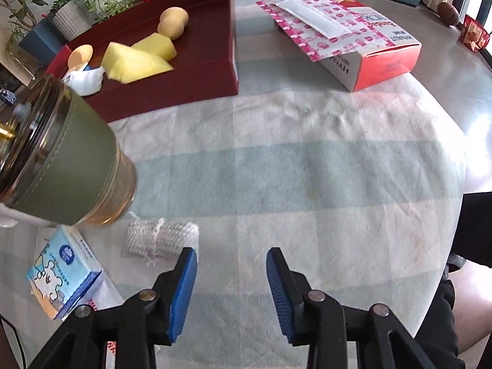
Operator: Imagine someone sliding the dark red tray at pixel (193, 78) over to the pink-and-white carton at pixel (358, 38). Right or left, in the image?
Robot: right
Operator: Which way, right or left, should the blue tissue pack at pixel (63, 278) be shifted to be centred horizontally in the image?
Robot: right
Operator: Which way in the image, up or down, should the robot move the blue tissue pack at pixel (63, 278) to put it at the pink-and-white carton at pixel (358, 38)?
Robot: up
Operator: which way would the grey-white knitted cloth at pixel (160, 238) have to go, left or right, to be in the middle of the frame horizontally?
Robot: right
Operator: Is the grey-white knitted cloth at pixel (160, 238) too wide for a 13 millimetres grip?
Robot: yes
Operator: Is the grey-white knitted cloth at pixel (160, 238) supposed to come closer to the camera or go farther from the camera to get to the round tan ball at pixel (174, 22)?
Robot: farther
